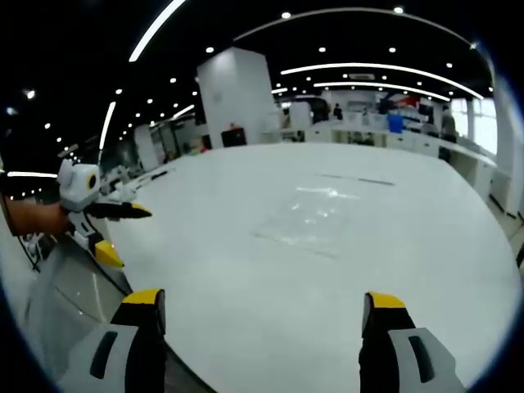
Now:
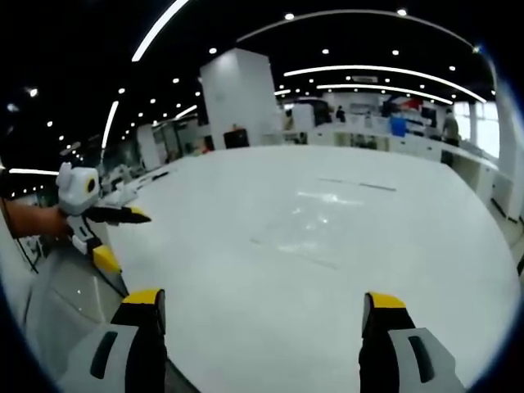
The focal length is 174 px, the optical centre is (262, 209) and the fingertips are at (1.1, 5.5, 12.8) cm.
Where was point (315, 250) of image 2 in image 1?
[314, 243]
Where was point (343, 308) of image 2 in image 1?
[343, 301]
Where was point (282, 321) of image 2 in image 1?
[284, 314]
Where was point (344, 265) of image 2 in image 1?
[343, 258]
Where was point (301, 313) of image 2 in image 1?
[303, 306]
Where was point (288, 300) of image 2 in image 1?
[289, 293]
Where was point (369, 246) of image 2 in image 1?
[368, 238]
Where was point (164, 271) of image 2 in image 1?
[165, 266]
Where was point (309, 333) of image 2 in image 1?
[311, 326]
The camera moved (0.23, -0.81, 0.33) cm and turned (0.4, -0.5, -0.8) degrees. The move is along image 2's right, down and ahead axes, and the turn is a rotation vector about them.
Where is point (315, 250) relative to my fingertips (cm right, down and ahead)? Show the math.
In image 1: (314, 243)
Lens distortion: small
Without the rotation = (314, 243) rotated by (-0.4, 0.5, 0.8) degrees = (315, 245)
Shift in y = 245 - 250 = -5 px, too small to triangulate
Depth by eye ≈ 27.2 cm
Right of the camera ≈ 8.6 cm
Down from the camera ≈ 6.7 cm
From the fingertips = (right, down, depth) - fingertips = (8.6, 6.7, 27.2) - (1.1, 5.5, 12.8) = (7.5, 1.2, 14.4) cm
Is that point where the fingertips would close? no
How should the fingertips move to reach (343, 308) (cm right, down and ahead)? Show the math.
In image 1: (343, 301)
Lens distortion: too large to triangulate
Depth by eye ≈ 17.1 cm
Right of the camera ≈ 9.9 cm
Down from the camera ≈ 12.1 cm
From the fingertips = (right, down, depth) - fingertips = (9.9, 12.1, 17.1) - (1.1, 5.5, 12.8) = (8.8, 6.6, 4.3) cm
Is that point where the fingertips would close? no
